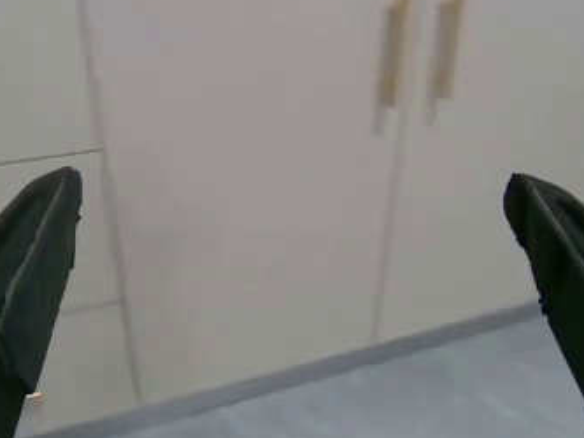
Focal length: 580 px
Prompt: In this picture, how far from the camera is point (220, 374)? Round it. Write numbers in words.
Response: forty-one inches

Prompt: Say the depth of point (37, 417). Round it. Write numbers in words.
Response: thirty-six inches

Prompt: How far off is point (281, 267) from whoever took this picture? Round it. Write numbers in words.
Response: thirty-eight inches

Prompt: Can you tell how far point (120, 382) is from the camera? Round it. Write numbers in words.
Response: thirty-seven inches

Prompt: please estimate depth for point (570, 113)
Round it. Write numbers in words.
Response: forty-one inches

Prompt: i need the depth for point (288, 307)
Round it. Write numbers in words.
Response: forty inches

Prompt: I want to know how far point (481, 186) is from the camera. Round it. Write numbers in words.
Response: forty-one inches

